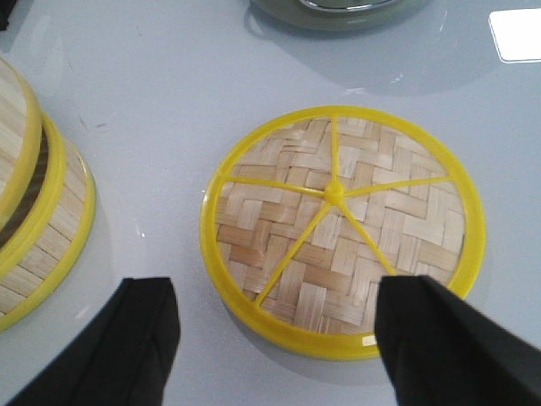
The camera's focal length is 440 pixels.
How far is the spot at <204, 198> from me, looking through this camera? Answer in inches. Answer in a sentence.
From where the picture was taken, the spot at <204, 198> is about 14.7 inches away.

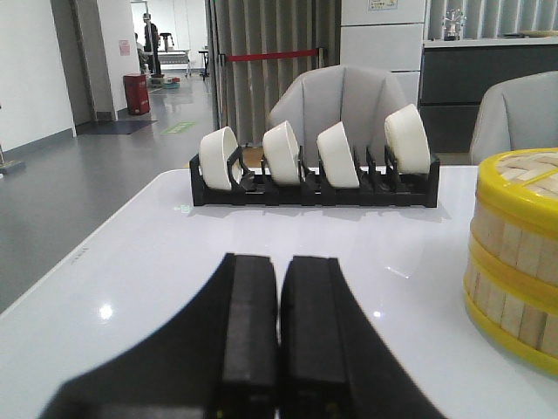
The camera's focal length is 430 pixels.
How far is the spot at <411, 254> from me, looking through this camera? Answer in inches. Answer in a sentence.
From where the picture was taken, the spot at <411, 254> is about 21.6 inches away.

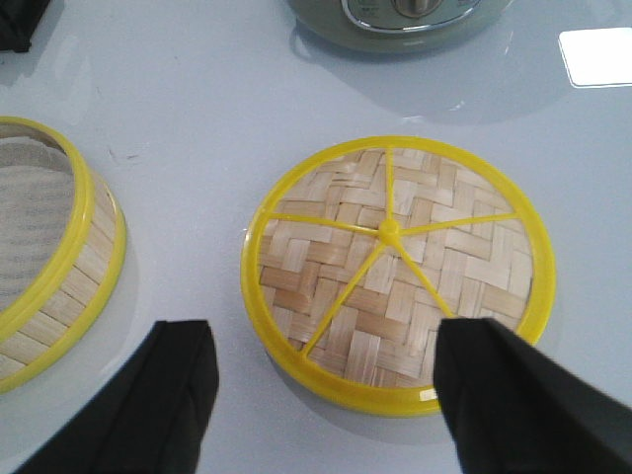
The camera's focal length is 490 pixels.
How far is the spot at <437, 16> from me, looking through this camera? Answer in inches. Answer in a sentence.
From where the picture was taken, the spot at <437, 16> is about 16.3 inches away.

